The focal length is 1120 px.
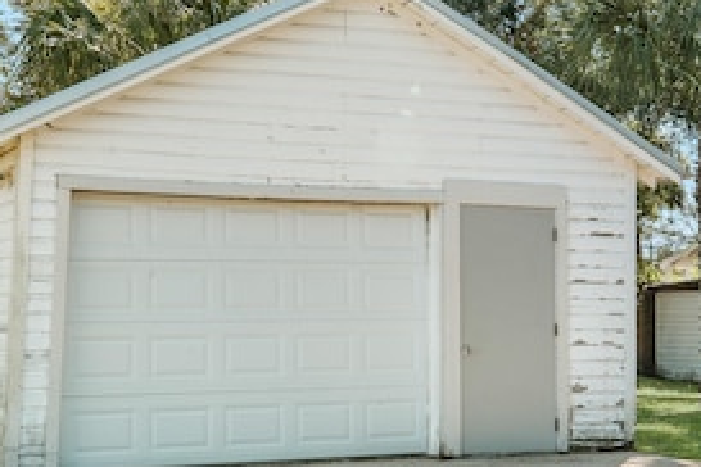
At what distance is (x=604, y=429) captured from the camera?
1043cm

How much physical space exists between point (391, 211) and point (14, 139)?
326 centimetres

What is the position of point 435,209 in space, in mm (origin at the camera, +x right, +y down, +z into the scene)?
(749, -208, 9975)

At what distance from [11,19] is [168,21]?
802cm

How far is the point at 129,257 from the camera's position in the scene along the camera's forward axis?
8.96 meters

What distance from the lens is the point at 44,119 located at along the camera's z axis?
331 inches

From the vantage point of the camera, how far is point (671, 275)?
3998 cm

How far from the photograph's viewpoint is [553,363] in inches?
403

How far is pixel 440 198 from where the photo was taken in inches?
390

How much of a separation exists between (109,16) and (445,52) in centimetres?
807

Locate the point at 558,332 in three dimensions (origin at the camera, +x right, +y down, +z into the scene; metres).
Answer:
(1.90, 0.91, 10.22)

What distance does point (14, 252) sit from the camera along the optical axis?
8542mm

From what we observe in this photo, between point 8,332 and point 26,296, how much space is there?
309 millimetres

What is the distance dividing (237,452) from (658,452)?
4151mm

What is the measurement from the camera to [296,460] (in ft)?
30.7

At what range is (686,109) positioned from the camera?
2406 centimetres

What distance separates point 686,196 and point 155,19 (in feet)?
62.7

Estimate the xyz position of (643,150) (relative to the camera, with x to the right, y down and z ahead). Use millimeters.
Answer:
(2712, -762, 10517)
